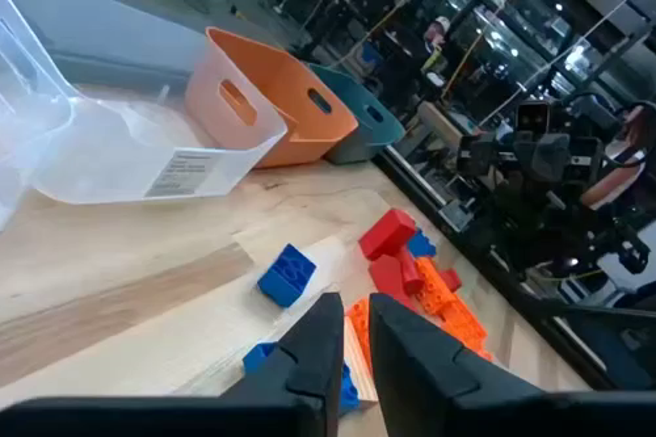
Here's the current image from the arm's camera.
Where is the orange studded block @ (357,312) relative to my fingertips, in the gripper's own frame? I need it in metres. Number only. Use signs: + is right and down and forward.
(+0.027, +0.125, +0.221)
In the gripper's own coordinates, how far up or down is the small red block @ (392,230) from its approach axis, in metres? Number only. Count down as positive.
+0.097
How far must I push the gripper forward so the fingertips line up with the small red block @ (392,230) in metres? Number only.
0.357
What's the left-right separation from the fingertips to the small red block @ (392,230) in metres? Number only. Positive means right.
+0.078
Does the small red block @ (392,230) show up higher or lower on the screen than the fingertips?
higher
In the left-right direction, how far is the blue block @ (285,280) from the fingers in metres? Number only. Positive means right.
-0.032
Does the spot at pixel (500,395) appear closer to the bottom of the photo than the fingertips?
yes
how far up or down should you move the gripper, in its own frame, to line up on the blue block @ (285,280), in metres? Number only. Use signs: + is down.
+0.084
